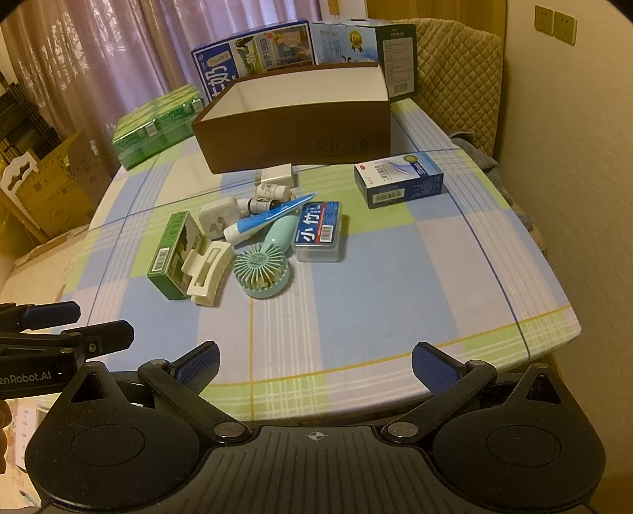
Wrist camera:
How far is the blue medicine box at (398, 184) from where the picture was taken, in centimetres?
~38.2 centimetres.
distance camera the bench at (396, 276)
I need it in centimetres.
~33.9 centimetres.
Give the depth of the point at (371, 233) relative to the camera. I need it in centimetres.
~38.5 centimetres.
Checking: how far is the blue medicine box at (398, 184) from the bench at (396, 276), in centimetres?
~13.5 centimetres.
